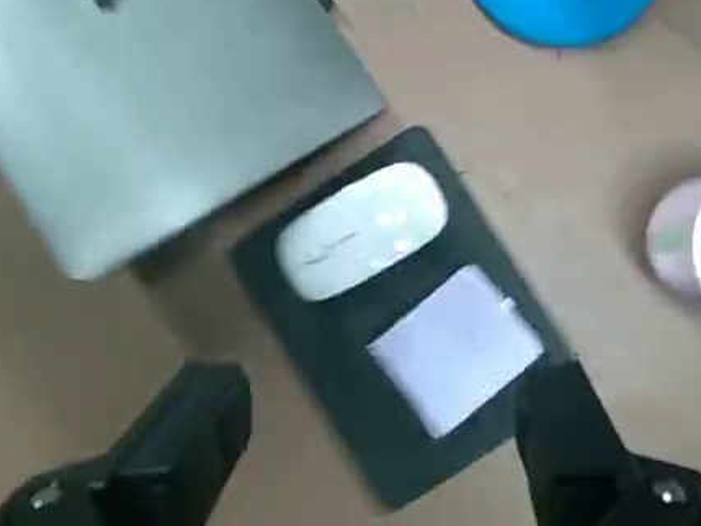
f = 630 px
Moving the white mouse over to the silver laptop requires a horizontal shift in the frame to the left.
To place the pale lavender phone at the silver laptop, the robot would have to move it horizontally to the left in the image.
the on-screen vertical direction for getting the white mouse to the pale lavender phone is down
